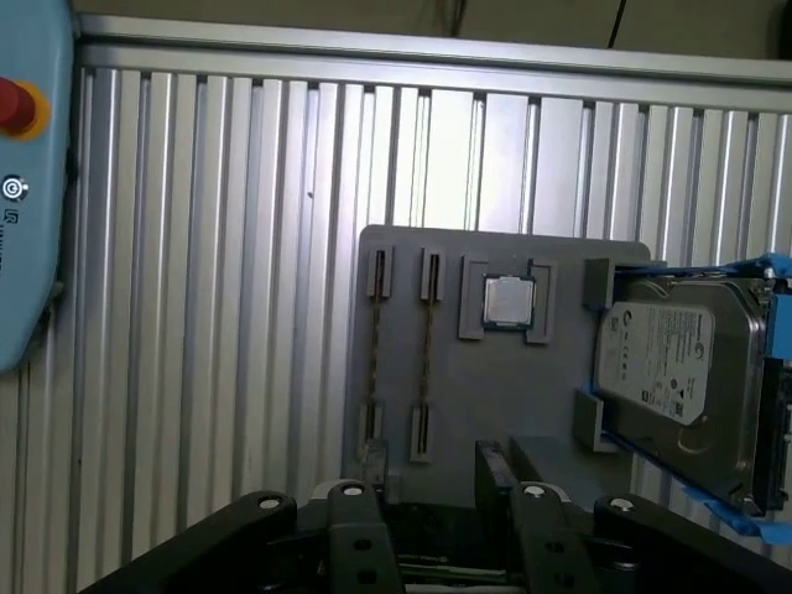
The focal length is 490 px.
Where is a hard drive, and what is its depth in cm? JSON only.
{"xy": [691, 386], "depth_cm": 23.7}
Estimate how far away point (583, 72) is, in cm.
34.1
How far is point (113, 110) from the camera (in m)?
0.341
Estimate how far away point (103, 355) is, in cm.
35.1
